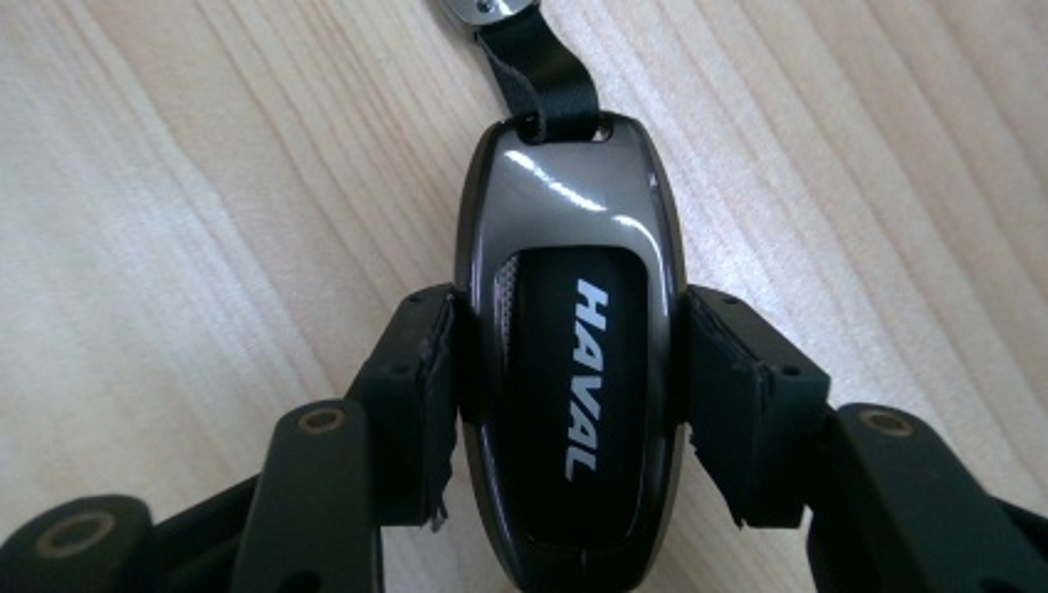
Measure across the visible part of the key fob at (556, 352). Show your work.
Real size ≈ 3.3 cm
Edge pixels: (468, 352), (680, 352)
Apparent size = 680 - 468 = 212 px
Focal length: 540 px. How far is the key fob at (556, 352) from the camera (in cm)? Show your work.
Distance = focal length × real size / apparent size = 540 × 3.3 / 212 = 8.4 cm
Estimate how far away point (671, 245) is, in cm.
8.0
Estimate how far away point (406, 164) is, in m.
0.11
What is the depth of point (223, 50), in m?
0.11
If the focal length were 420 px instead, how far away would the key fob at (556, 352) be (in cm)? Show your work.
Distance = focal length × real size / apparent size = 420 × 3.3 / 212 = 6.5 cm
